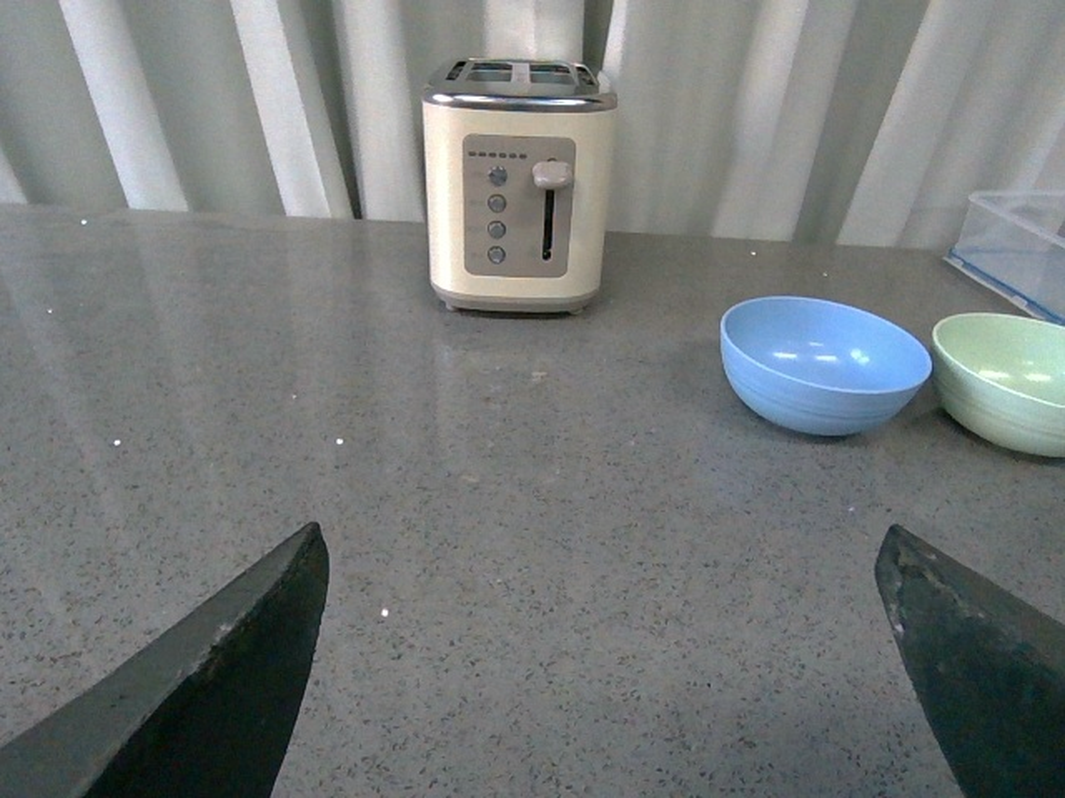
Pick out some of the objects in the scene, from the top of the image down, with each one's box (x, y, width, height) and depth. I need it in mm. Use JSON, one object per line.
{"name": "white curtain", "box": [0, 0, 1065, 249], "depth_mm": 737}
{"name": "cream toaster", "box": [423, 58, 194, 255], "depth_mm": 500}
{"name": "clear plastic container", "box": [947, 191, 118, 133], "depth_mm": 670}
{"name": "blue bowl", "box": [721, 296, 211, 140], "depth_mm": 504}
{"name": "light green bowl", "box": [932, 313, 133, 144], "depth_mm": 501}

